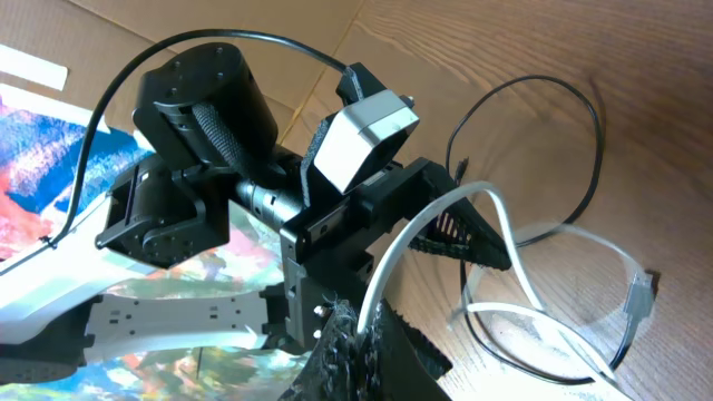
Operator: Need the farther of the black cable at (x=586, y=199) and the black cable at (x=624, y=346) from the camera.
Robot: black cable at (x=586, y=199)
